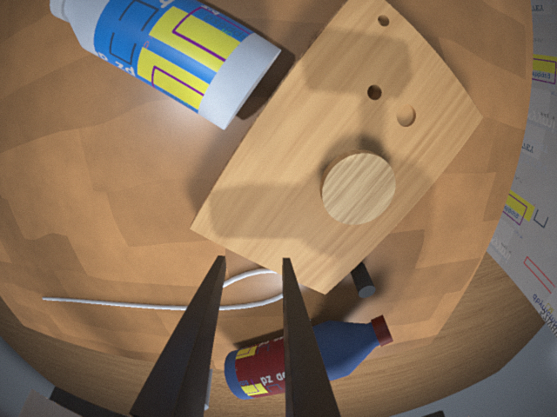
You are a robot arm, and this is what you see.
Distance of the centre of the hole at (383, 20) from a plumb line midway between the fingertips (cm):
14.2
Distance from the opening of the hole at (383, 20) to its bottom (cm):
1.1
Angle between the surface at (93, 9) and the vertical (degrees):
89
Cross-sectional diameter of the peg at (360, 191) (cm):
4.7
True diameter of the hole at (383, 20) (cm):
0.7
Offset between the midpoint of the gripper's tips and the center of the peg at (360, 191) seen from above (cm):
6.6
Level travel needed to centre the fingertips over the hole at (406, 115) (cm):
11.3
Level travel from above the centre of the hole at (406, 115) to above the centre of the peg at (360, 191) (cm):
5.3
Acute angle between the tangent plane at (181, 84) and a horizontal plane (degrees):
32
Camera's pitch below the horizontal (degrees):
61
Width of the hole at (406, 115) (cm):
1.4
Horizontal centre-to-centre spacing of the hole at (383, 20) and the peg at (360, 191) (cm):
10.0
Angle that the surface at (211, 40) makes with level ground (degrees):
23
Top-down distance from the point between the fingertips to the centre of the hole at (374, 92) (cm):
10.5
